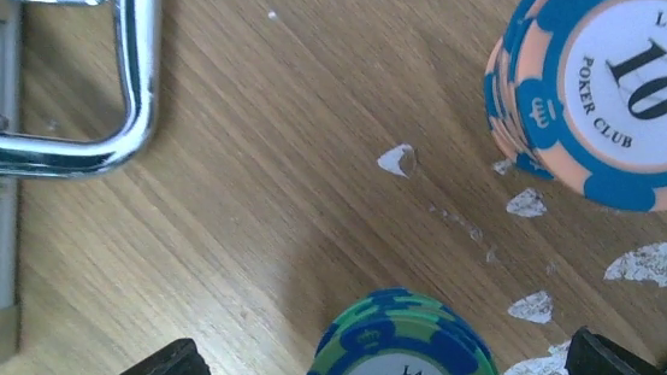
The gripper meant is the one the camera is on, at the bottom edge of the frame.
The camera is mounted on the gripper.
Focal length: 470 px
[request] What two moves in the plane normal to the approach direction would put the TCP in line with the metal handle @ (30, 157)?
A. 3.2 inches to the right / 1.4 inches down
B. 3.2 inches to the left / 1.4 inches up
C. 3.2 inches to the right / 1.4 inches up
D. 3.2 inches to the left / 1.4 inches down
[reply] B
[request] camera to the metal handle @ (30, 157) distance pls
A. 4.1 inches
B. 2.4 inches
C. 7.0 inches
D. 12.0 inches
[reply] A
